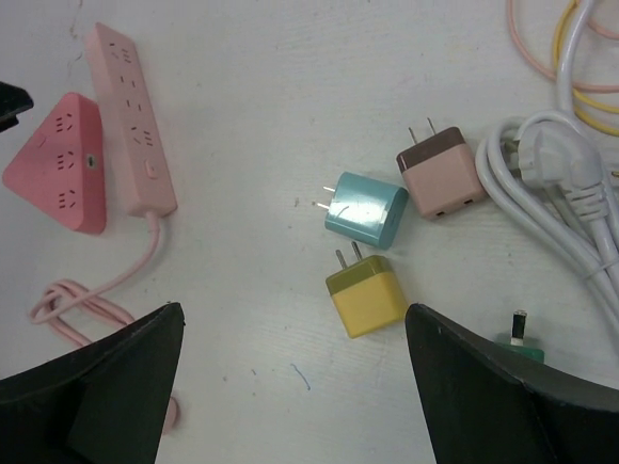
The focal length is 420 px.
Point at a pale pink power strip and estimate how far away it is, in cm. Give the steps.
Pixel: (133, 149)
Opposite edges: (104, 126), (152, 114)
Apparent size = √((152 - 104)² + (126 - 114)²) = 49 px
Physical size ≈ 4.7 cm
Distance = focal length × physical size / apparent size = 420 × 4.7 / 49 = 40.3 cm
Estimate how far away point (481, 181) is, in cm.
23.8
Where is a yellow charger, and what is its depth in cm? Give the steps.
Pixel: (366, 292)
Opposite edges: (332, 299), (393, 274)
Apparent size = √((393 - 332)² + (299 - 274)²) = 66 px
Physical size ≈ 4.3 cm
Distance = focal length × physical size / apparent size = 420 × 4.3 / 66 = 27.4 cm
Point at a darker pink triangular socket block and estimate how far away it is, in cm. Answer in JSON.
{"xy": [56, 171], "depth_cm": 43.6}
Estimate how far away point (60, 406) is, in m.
0.073
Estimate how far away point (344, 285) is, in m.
0.277
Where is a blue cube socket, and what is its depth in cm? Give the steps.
Pixel: (366, 207)
Opposite edges: (333, 199), (399, 220)
Apparent size = √((399 - 333)² + (220 - 199)²) = 69 px
Physical size ≈ 4.6 cm
Distance = focal length × physical size / apparent size = 420 × 4.6 / 69 = 28.0 cm
